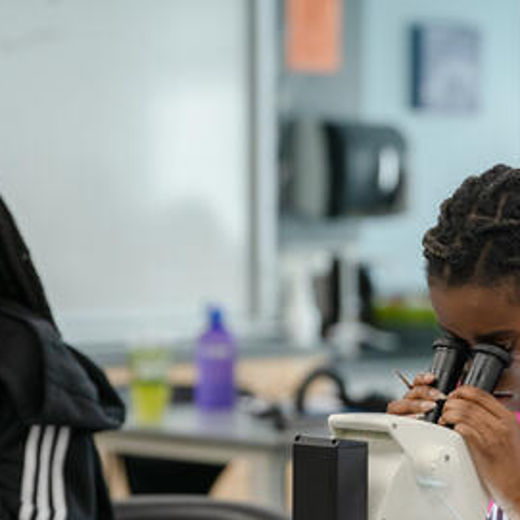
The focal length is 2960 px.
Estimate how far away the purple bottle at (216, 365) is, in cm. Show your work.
Opposite edges: (216, 306), (216, 411)
True size ≈ 24.1 cm
Size in pixels = 411 - 306 = 105 px
Distance = focal length * true size / size in pixels = 2960 * 24.1 / 105 = 679.4 cm
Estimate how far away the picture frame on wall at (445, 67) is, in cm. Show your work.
Opposite edges: (445, 21), (445, 114)
True size ≈ 26.8 cm
Size in pixels = 114 - 21 = 93 px
Distance = focal length * true size / size in pixels = 2960 * 26.8 / 93 = 853.0 cm
